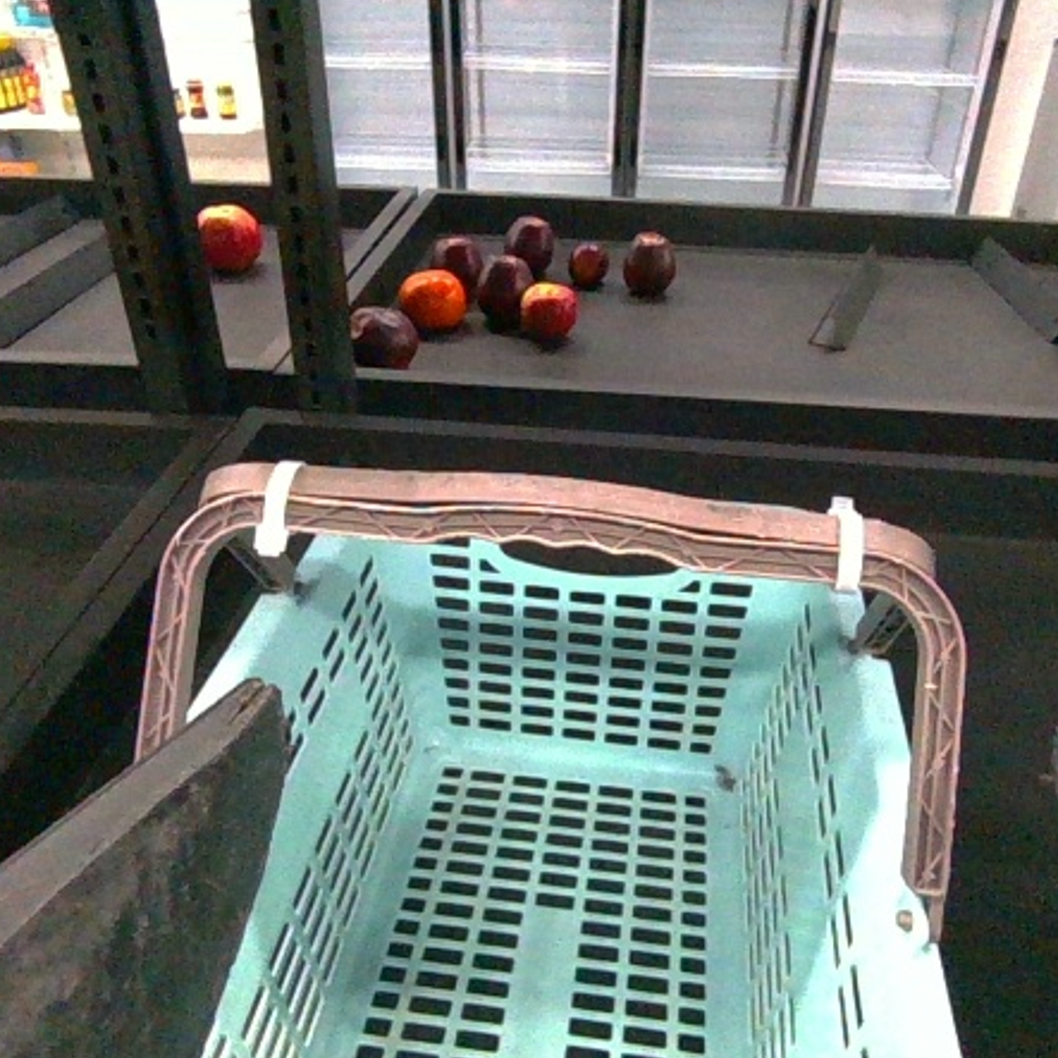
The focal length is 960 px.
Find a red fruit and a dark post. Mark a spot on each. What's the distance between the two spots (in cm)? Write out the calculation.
Red fruit: at (550, 306), depth ~ 122.5 cm
Dark post: at (285, 1), depth ~ 67.9 cm
Gap across the image ~ 20.4 cm
Depth gap = 122.5 - 67.9 = 54.6 cm
Total distance = sqrt(gap across the image**2 + depth gap**2) = sqrt(20.4**2 + 54.6**2) = 58.3 cm
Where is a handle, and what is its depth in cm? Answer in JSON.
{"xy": [333, 502], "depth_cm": 31.7}
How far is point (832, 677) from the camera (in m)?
0.450
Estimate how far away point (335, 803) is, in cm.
48.0
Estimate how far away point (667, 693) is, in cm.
60.0
